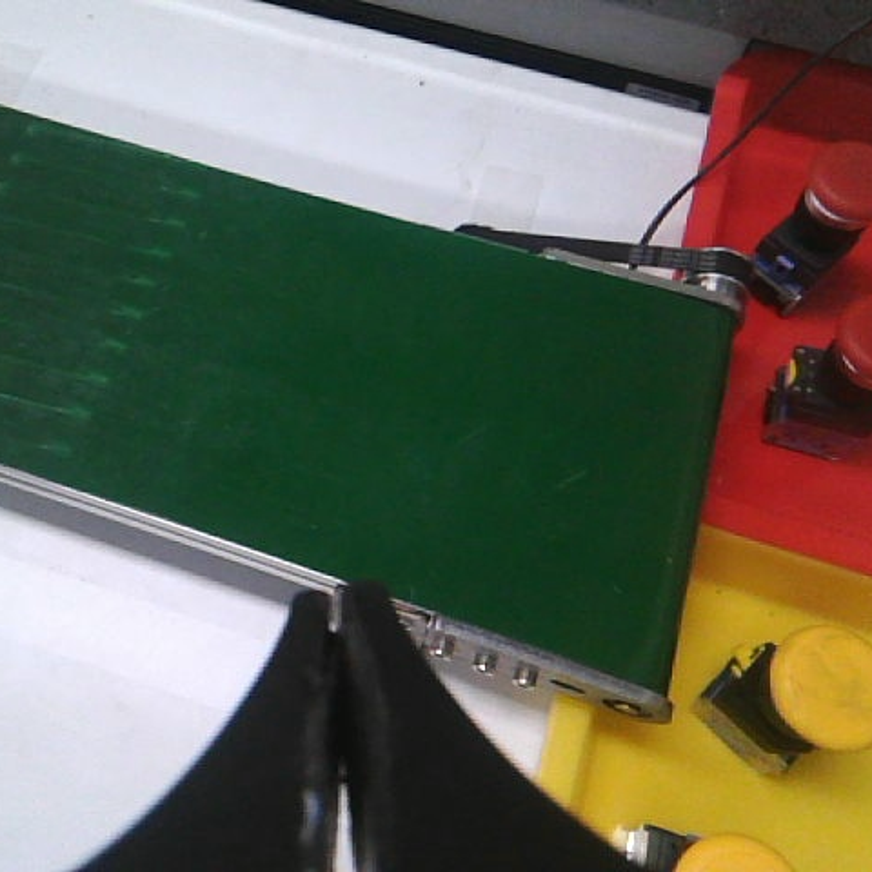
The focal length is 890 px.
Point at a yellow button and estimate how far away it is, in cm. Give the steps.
Location: (832, 682)
Opposite edges: (834, 627), (834, 749)
Apparent span = 749 - 627 = 122 px
Physical span ≈ 3.7 cm
Depth = focal length * physical span / apparent span = 890 * 3.7 / 122 = 27.0 cm
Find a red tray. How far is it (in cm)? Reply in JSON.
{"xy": [849, 513], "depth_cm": 37.8}
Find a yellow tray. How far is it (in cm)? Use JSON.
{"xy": [840, 812], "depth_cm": 33.2}
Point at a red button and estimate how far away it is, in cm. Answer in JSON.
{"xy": [856, 182], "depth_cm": 35.5}
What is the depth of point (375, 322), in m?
0.340
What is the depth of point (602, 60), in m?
0.483
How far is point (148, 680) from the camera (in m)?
0.355
